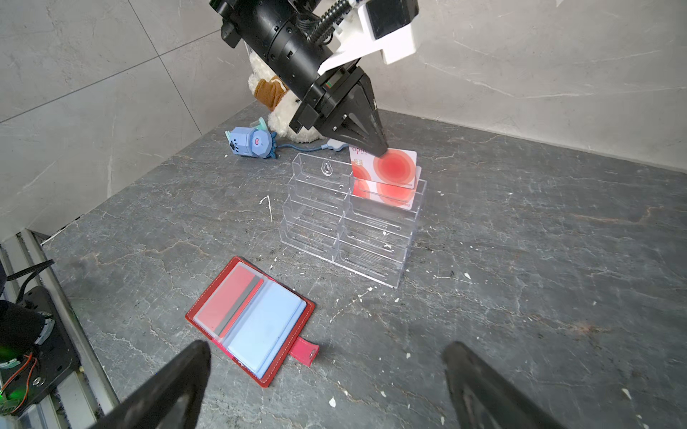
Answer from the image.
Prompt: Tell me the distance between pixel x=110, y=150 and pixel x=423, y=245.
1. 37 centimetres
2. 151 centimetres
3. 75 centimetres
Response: 3. 75 centimetres

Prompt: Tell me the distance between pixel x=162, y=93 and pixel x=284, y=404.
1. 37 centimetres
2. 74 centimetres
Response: 2. 74 centimetres

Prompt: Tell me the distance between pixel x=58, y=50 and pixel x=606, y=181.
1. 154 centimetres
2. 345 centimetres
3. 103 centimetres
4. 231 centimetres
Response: 3. 103 centimetres

